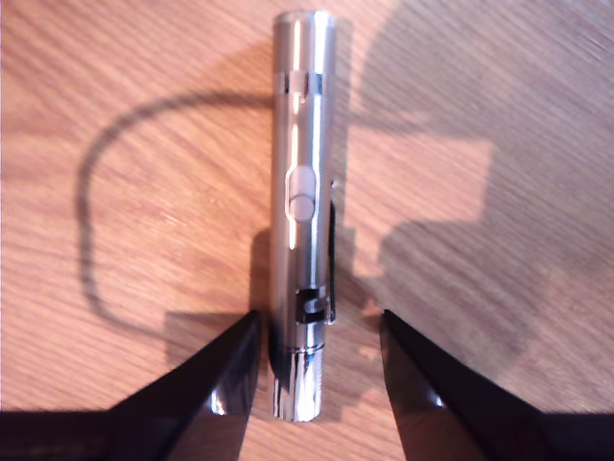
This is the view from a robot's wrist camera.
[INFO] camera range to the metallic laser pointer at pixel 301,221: 0.115 m
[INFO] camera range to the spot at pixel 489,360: 0.139 m
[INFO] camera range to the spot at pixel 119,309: 0.140 m
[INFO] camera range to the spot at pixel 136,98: 0.128 m
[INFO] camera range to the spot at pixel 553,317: 0.136 m
